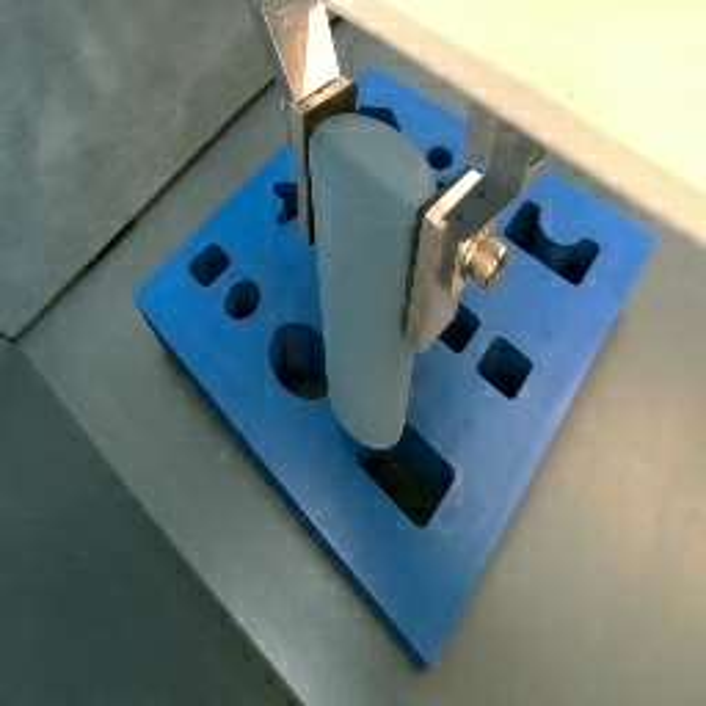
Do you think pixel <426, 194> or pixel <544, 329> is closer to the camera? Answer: Pixel <426, 194>
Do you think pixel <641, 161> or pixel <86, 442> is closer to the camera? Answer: Pixel <641, 161>
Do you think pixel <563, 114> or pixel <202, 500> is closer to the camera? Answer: Pixel <563, 114>
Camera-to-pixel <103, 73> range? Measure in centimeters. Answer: Approx. 34.5cm
